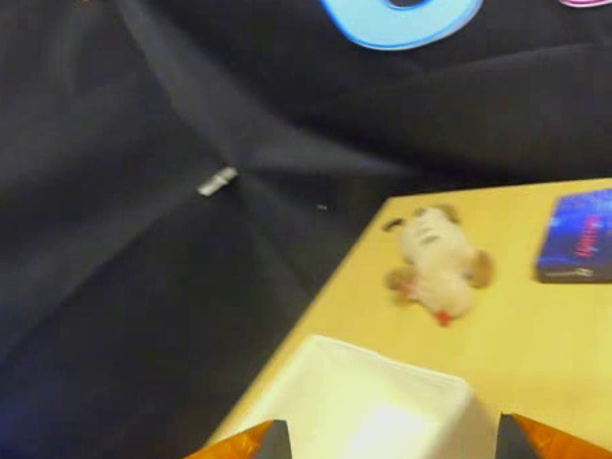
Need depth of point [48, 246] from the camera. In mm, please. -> 867 mm
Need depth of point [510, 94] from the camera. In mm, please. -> 666 mm
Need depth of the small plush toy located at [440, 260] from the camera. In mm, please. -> 596 mm
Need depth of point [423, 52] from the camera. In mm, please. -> 706 mm
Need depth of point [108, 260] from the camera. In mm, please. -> 931 mm
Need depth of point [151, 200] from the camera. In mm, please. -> 1022 mm
